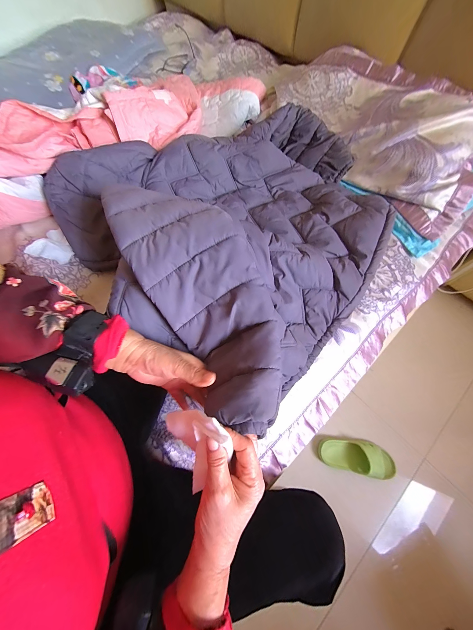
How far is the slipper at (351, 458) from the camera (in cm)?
72.0
